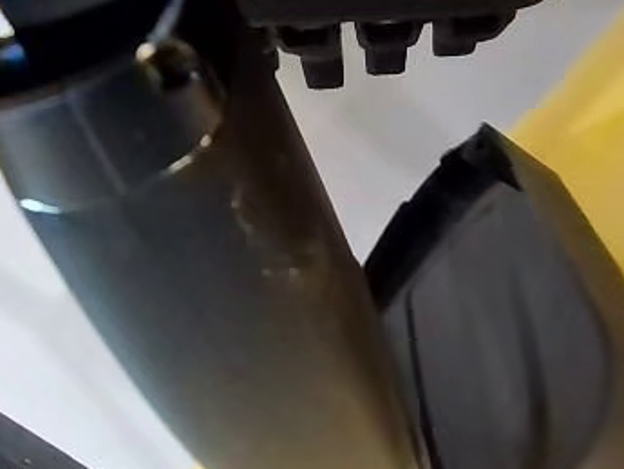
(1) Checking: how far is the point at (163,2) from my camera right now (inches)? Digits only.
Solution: 2.0
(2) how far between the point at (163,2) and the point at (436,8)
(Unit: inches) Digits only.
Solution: 1.5
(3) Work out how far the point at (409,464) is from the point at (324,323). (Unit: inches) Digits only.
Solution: 1.1
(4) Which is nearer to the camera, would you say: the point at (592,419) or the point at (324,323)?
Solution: point at (324,323)
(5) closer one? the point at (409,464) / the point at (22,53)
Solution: point at (22,53)
